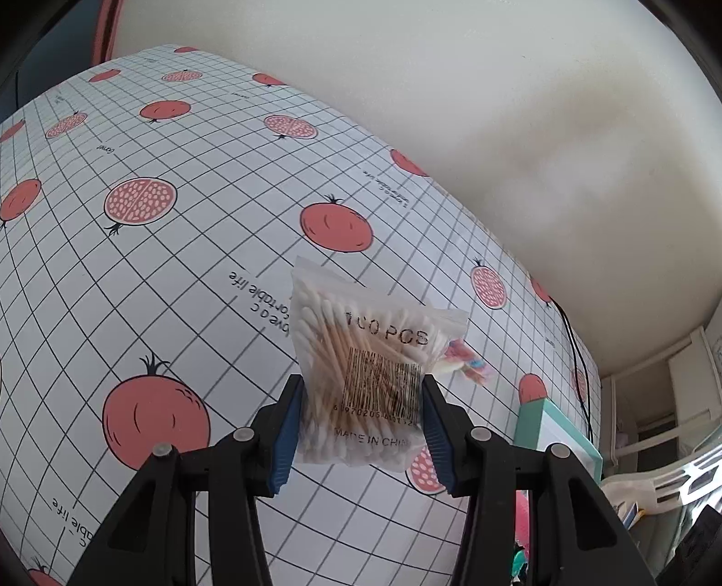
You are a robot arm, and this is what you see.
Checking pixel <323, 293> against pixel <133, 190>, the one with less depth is pixel <323, 293>.
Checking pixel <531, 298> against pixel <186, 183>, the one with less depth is pixel <186, 183>.
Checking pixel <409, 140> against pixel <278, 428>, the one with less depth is pixel <278, 428>.
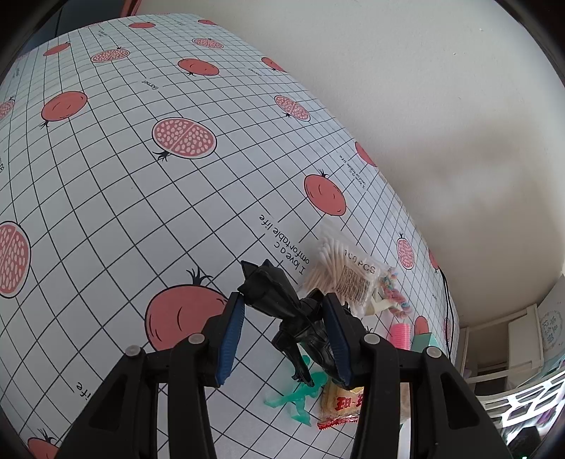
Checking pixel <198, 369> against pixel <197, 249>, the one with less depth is pixel <198, 369>.
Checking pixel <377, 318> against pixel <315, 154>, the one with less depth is pixel <377, 318>.
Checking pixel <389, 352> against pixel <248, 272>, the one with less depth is pixel <389, 352>.
